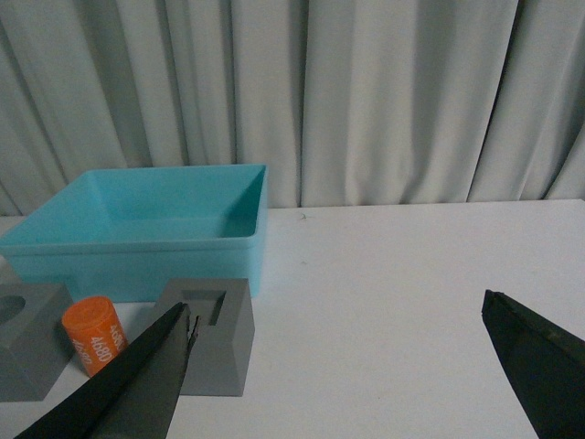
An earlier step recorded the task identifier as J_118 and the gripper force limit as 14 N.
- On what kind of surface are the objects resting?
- The objects are resting on a white, flat tabletop.
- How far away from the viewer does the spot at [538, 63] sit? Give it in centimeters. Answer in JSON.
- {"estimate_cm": 54.2}
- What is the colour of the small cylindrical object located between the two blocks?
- Orange
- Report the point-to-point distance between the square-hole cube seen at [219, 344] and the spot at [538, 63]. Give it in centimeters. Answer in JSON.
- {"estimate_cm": 59.8}
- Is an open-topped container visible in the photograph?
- Yes, an open-topped container is visible.
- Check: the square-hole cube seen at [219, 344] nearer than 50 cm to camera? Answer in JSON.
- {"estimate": true}
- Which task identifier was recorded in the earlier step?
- J_118
